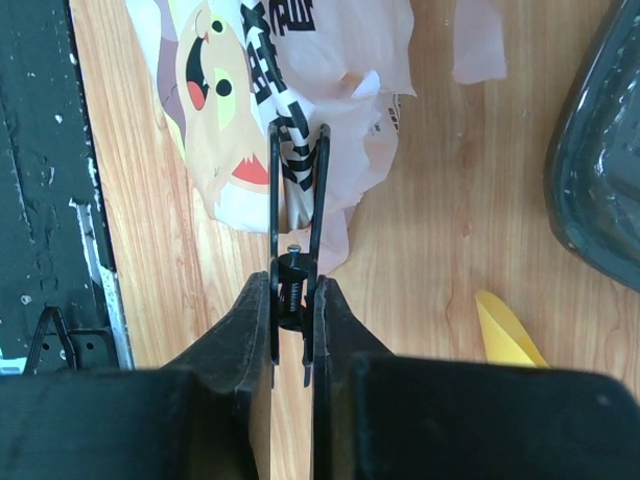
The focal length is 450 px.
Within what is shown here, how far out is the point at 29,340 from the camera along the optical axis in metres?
0.356

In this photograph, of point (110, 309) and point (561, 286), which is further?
point (110, 309)

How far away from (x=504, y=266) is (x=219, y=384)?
11.27 inches

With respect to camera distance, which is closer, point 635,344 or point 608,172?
point 608,172

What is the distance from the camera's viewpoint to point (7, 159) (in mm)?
320

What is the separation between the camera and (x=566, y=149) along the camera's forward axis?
231 millimetres

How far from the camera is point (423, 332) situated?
331mm

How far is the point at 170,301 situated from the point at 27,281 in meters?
0.119

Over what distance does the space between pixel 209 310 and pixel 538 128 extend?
0.858 ft

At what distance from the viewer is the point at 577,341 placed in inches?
12.73

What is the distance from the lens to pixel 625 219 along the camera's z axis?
220 millimetres

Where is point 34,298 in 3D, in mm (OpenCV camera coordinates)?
(-231, 48, 348)

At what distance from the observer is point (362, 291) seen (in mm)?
328

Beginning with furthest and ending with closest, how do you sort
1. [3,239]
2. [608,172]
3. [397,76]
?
[3,239], [608,172], [397,76]

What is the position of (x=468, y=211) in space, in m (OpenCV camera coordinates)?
(0.099, -0.019, 0.308)

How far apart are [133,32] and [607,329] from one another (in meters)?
0.384

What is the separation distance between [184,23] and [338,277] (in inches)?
7.68

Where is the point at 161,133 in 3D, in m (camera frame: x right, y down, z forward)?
(-0.113, -0.076, 0.312)

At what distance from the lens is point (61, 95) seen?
310mm

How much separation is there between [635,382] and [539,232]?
13.0 cm

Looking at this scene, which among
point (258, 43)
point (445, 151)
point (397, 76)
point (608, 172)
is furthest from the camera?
point (445, 151)

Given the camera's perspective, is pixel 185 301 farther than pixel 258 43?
Yes

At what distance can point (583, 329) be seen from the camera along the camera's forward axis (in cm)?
32.1
